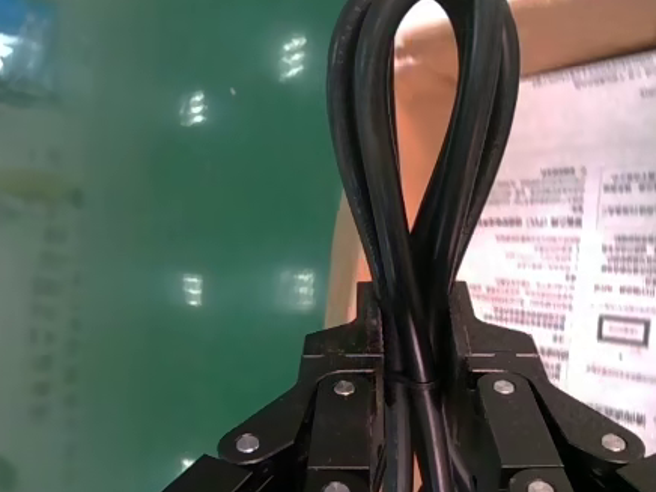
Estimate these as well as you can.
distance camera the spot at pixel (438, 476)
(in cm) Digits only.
13.8
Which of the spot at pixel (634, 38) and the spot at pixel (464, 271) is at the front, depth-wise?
spot at pixel (634, 38)
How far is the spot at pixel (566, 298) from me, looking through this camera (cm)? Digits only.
24.1
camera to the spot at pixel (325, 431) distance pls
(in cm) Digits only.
10.8
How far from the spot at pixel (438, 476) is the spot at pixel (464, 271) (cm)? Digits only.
15.3
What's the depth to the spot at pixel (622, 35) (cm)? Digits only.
21.8
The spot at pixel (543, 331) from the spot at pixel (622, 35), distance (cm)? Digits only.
11.0
